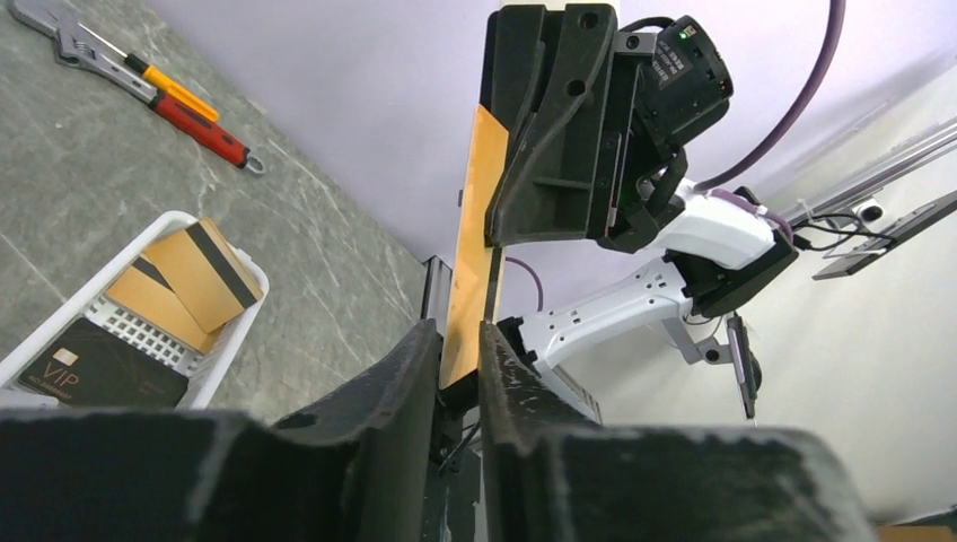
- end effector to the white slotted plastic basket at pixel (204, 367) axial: 0.100 m
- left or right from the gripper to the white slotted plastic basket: left
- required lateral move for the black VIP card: left
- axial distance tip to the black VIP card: 0.070 m
